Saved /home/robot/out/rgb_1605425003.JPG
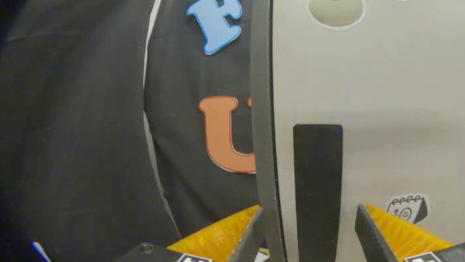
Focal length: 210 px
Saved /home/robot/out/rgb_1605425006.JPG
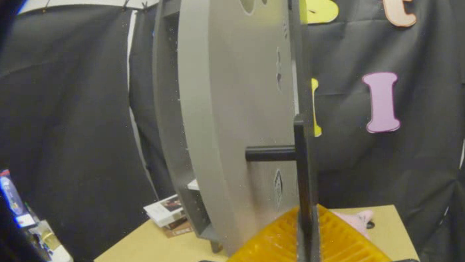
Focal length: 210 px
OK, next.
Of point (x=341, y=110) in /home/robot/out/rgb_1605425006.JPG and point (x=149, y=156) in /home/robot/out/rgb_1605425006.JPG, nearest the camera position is point (x=341, y=110) in /home/robot/out/rgb_1605425006.JPG.
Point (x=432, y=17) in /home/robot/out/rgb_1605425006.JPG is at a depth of 50.3 cm.
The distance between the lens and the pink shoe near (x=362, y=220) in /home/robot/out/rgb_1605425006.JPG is 55.9 cm.
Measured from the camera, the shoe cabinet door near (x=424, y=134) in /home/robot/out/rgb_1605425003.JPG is 11.4 cm away.
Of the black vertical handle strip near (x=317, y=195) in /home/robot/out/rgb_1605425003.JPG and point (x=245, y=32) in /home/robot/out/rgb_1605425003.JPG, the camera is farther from point (x=245, y=32) in /home/robot/out/rgb_1605425003.JPG.
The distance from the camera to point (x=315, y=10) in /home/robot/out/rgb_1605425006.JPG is 81.2 cm.
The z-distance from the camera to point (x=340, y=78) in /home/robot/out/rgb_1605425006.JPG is 81.8 cm.
